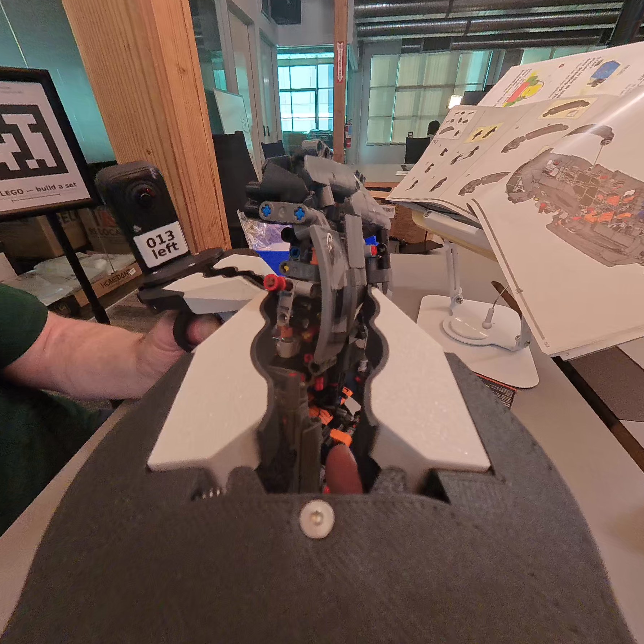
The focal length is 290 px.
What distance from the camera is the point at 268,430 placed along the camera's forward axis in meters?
0.072

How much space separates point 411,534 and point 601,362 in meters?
0.547

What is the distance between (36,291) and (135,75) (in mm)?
1900

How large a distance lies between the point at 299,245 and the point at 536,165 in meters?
0.333

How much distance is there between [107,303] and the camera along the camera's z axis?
2141 millimetres

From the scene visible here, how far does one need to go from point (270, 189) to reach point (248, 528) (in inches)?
4.50

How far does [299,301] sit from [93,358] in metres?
0.363

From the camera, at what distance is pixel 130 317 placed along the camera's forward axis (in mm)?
2007

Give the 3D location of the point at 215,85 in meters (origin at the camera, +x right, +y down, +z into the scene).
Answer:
(-1.375, -3.061, 3.701)

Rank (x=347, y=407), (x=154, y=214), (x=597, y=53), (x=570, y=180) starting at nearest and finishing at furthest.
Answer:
(x=347, y=407), (x=154, y=214), (x=570, y=180), (x=597, y=53)

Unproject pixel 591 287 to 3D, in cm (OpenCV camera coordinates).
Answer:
(24.5, -3.2, 26.4)

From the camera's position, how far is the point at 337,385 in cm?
15.4

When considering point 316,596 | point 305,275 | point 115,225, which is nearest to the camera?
point 316,596

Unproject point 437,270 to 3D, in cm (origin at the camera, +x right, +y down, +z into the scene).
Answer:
(28.1, -12.7, 70.7)

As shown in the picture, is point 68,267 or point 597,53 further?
point 68,267

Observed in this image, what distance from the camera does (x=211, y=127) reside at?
3.235 metres

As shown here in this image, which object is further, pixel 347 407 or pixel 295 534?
pixel 347 407

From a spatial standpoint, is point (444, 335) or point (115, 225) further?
point (115, 225)

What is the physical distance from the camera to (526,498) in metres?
0.057

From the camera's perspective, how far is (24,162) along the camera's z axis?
71.8cm

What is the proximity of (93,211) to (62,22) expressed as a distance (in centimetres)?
129.1

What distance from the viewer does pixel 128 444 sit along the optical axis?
2.55 inches

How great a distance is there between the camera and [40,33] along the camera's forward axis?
1.565 meters
